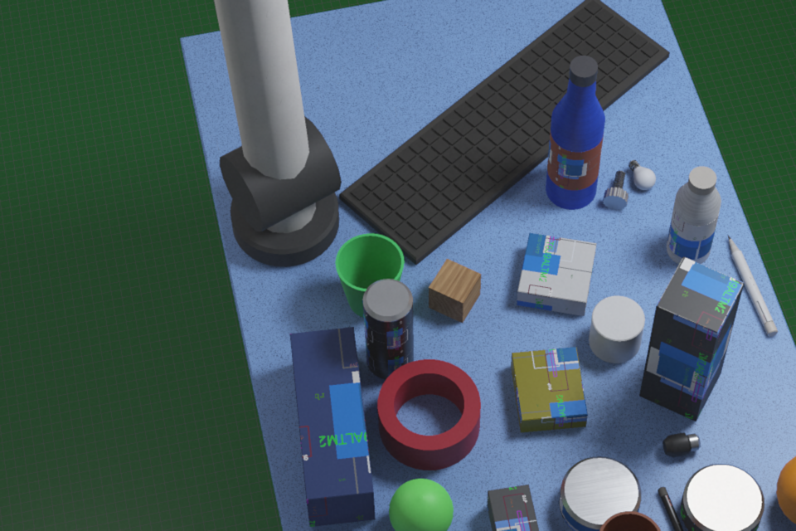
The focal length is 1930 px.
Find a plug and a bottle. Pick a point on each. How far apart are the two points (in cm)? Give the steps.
Plug: pixel (681, 444), depth ≈ 206.2 cm
Bottle: pixel (694, 217), depth ≈ 212.8 cm
Difference across the image ≈ 24.5 cm
Depth difference = 212.8 − 206.2 = 6.6 cm
Distance = √(difference across the image² + depth difference²) = √(24.5² + 6.6²) = 25.4 cm
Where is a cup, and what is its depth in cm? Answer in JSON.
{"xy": [366, 265], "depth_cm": 218.5}
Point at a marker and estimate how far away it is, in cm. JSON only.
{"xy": [753, 289], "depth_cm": 217.8}
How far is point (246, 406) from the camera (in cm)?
300.6
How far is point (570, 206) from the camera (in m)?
2.25
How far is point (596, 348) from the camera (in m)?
2.13
